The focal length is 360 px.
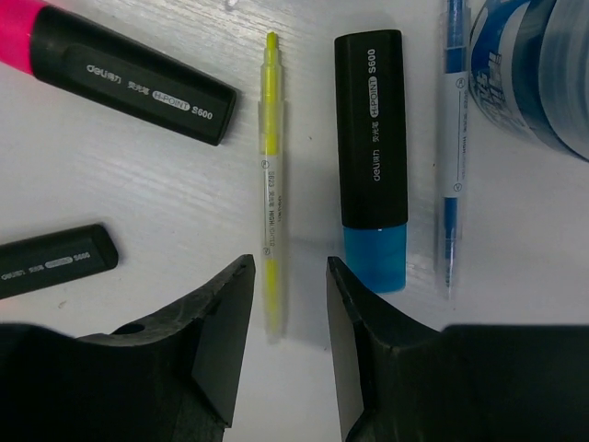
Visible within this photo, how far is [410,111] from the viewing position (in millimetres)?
144

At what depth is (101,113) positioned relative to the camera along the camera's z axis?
0.153 metres

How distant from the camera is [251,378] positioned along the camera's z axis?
208 mm

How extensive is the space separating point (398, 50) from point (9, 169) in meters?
0.178

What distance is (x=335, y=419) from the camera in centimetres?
21.7

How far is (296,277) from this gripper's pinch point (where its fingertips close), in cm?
3.1

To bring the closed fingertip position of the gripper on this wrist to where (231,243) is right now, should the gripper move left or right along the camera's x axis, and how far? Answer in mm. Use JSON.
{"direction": "left", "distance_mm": 28}

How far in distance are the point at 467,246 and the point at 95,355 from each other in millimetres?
159

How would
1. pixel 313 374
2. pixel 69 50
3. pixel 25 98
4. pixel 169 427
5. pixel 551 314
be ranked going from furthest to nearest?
pixel 313 374
pixel 551 314
pixel 25 98
pixel 69 50
pixel 169 427

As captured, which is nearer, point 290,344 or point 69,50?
point 69,50

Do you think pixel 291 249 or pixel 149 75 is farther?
pixel 291 249

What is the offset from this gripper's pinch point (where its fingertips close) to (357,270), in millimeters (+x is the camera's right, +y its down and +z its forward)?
(30, 4, 10)

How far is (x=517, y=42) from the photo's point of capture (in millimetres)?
98

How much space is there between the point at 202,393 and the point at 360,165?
9.6 cm

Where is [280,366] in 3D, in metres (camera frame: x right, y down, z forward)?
(-0.013, 0.083, 0.202)

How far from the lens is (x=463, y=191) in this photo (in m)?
0.151

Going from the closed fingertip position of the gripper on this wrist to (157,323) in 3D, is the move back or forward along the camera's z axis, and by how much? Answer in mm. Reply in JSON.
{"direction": "back", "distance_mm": 70}

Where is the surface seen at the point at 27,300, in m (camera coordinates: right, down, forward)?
(-0.151, 0.045, 0.196)

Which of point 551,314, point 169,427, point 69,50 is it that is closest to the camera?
point 169,427

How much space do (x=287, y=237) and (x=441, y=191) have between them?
71 millimetres

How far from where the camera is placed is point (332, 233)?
0.167 m

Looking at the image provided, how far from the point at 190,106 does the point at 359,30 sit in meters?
0.070

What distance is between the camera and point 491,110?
0.422ft

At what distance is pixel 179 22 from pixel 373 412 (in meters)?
0.145

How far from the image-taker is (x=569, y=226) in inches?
6.25

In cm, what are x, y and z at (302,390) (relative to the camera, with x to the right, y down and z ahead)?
(0.0, 10.0, 20.9)

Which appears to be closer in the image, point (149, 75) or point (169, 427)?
point (169, 427)
